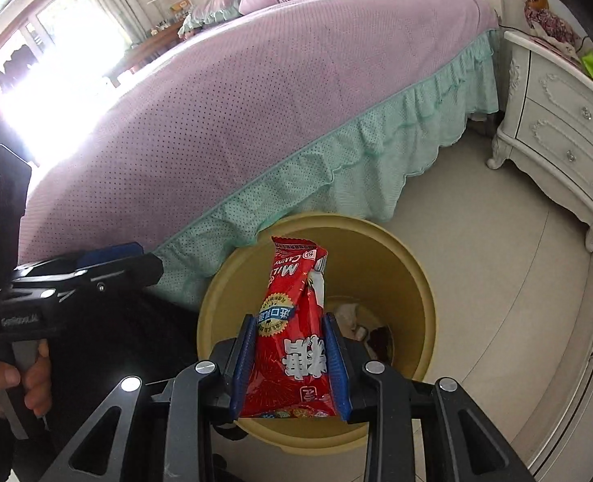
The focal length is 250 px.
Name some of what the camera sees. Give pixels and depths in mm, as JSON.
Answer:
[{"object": "teal ruffled skirt", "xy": [329, 177], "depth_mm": 338}, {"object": "red candy wrapper", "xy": [294, 327], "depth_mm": 110}]

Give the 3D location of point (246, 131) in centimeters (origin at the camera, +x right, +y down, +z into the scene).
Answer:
(-5.0, -11.3, 23.6)

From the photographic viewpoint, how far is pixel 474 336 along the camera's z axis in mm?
413

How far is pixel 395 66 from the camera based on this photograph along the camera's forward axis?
282 mm

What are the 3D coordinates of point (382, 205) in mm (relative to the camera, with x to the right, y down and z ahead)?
(164, -69, 452)

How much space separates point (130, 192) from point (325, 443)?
0.31m

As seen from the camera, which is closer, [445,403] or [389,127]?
[445,403]

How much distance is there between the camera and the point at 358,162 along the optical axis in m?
0.37

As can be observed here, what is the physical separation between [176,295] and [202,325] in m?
0.06

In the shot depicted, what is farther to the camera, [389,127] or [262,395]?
[389,127]

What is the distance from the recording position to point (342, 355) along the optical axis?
84mm

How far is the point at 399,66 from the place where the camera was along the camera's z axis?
0.939 ft

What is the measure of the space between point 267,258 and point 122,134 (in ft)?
0.86

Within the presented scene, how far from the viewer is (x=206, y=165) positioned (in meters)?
0.23

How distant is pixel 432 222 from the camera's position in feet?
1.93

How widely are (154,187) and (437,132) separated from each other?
534 millimetres

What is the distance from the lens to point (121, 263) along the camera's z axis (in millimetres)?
113

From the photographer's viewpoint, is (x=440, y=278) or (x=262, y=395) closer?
(x=262, y=395)
